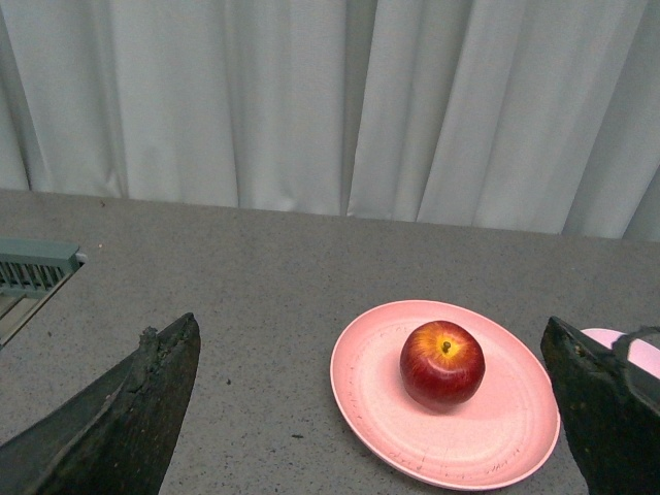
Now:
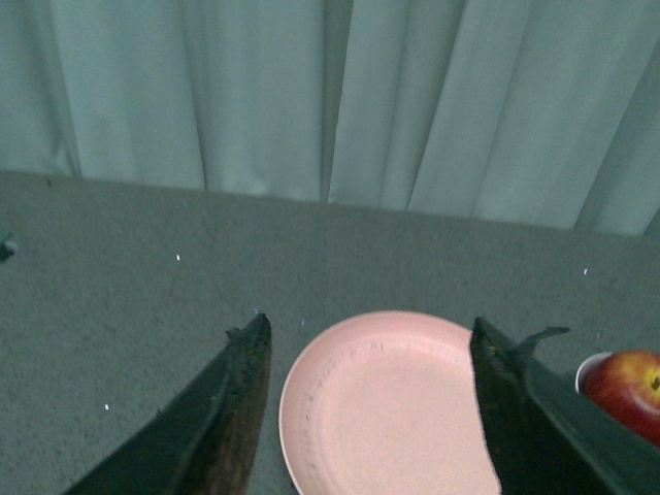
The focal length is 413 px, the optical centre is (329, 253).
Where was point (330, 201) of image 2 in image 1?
[349, 214]
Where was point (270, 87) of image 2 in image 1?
[299, 118]
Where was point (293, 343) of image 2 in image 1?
[331, 329]
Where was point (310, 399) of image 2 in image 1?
[352, 368]
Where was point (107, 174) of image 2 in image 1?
[152, 195]
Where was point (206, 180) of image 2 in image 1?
[240, 199]
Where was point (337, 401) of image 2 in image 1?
[373, 370]
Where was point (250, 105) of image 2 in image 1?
[280, 134]
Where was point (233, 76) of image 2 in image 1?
[267, 110]
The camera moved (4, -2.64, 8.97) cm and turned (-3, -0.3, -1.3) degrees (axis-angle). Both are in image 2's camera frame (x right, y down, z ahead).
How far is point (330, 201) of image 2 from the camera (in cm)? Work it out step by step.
Match in image 1: (349, 214)
Lens distortion: small
Without the rotation = (349, 214) rotated by (3, 0.3, 1.3) degrees = (352, 193)
Parallax in x = 352 - 330 = 22 px
Pixels from centre = 352 - 329 = 23 px
Depth = (focal length * move right - pixels from centre * move ahead) / parallax = (413 * 4 - 23 * 8.97) / 22 = (1652 - 206.31) / 22 = 1445.69 / 22 = 65.7 cm
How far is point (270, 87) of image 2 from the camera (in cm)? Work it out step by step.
Match in image 1: (299, 118)
Lens distortion: small
Without the rotation = (299, 118) rotated by (3, 0.3, 1.3) degrees = (304, 93)
Parallax in x = 304 - 270 = 34 px
Pixels from centre = 304 - 329 = -25 px
Depth = (focal length * move right - pixels from centre * move ahead) / parallax = (413 * 4 - (-25) * 8.97) / 34 = (1652 - (-224.25)) / 34 = 1876.25 / 34 = 55.2 cm
